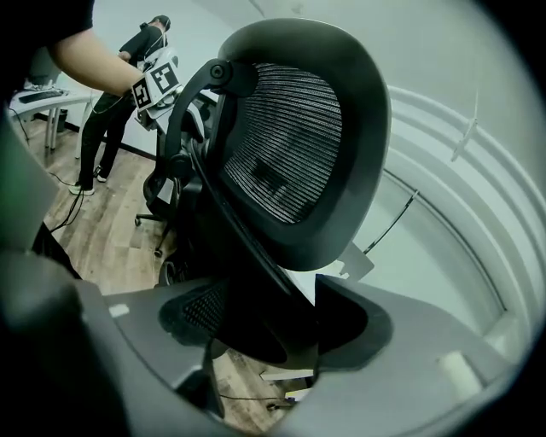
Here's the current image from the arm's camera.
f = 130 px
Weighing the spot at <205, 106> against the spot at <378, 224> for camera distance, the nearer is the spot at <205, 106>.
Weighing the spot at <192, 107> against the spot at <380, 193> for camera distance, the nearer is the spot at <192, 107>.
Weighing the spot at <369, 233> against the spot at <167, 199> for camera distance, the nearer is the spot at <167, 199>.
